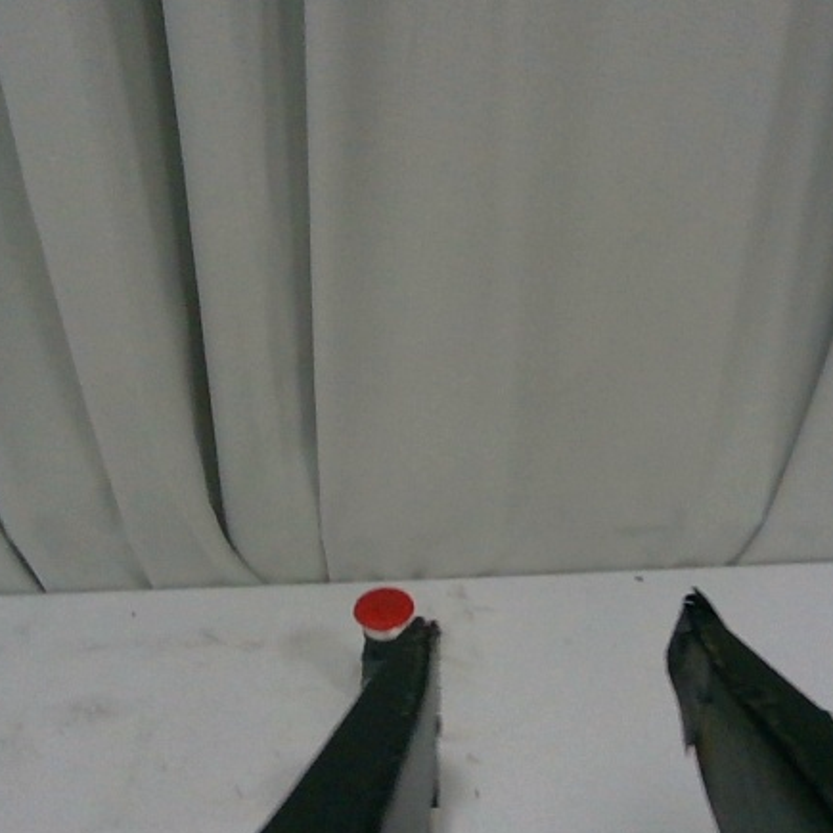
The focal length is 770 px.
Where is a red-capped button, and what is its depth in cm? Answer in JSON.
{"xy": [383, 609], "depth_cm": 47.1}
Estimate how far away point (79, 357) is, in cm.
46.8
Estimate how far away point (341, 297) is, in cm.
45.3
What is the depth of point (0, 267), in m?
0.450
